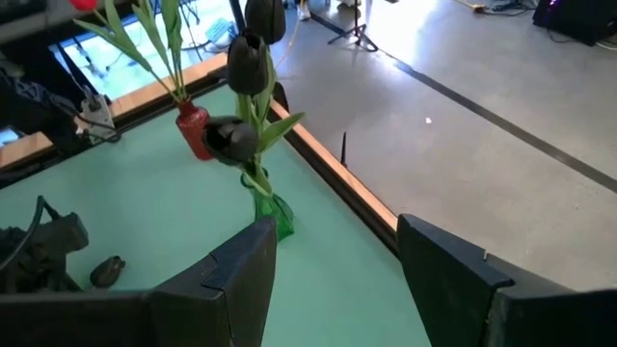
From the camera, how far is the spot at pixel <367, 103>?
198.4 centimetres
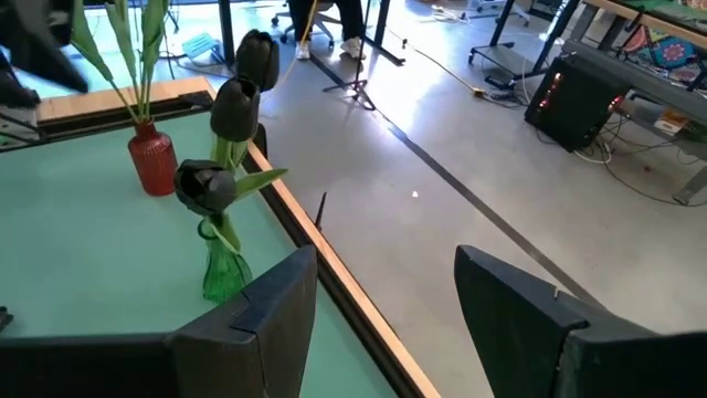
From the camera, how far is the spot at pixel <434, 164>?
218.8 centimetres
